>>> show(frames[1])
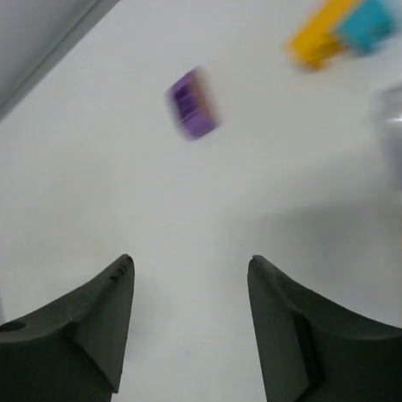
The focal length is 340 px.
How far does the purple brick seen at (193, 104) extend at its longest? 6.1 centimeters
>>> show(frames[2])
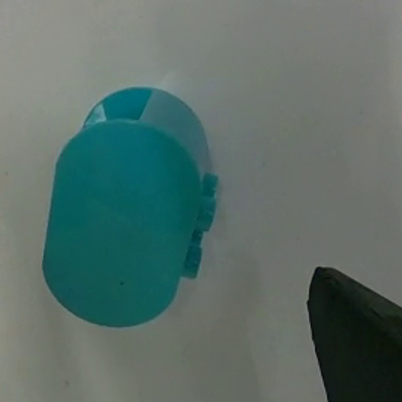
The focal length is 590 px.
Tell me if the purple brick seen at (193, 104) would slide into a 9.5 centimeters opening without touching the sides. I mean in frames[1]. yes
